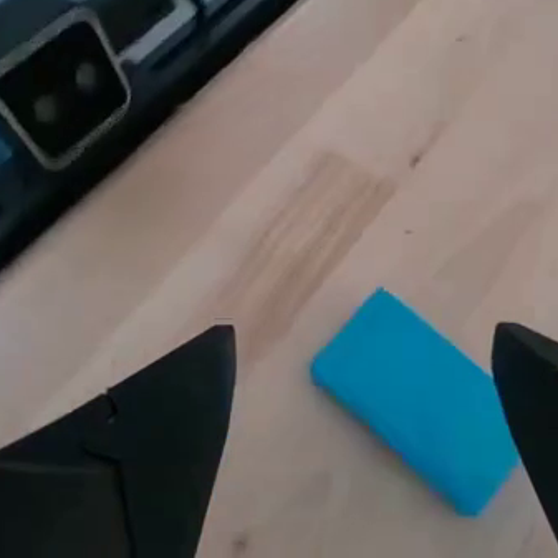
For the next grasp on the light blue block near (391, 368), shift left or shift right?
a. right
b. left

a.

gripper pushed 0.06 m where it points... still short of the light blue block near (391, 368)?
a. Yes
b. No

b.

